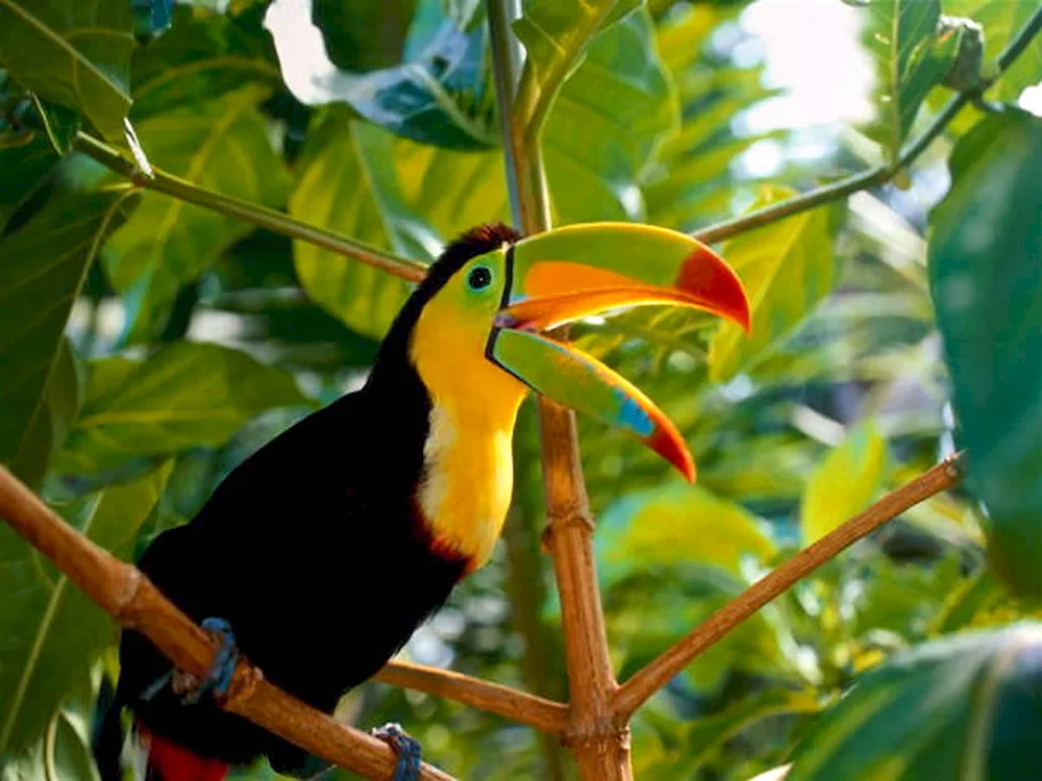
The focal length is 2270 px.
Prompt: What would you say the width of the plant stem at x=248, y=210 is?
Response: 0.01 m

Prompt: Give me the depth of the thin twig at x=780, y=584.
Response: 1.21 m

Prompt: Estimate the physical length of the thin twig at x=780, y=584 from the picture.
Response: 0.23 m

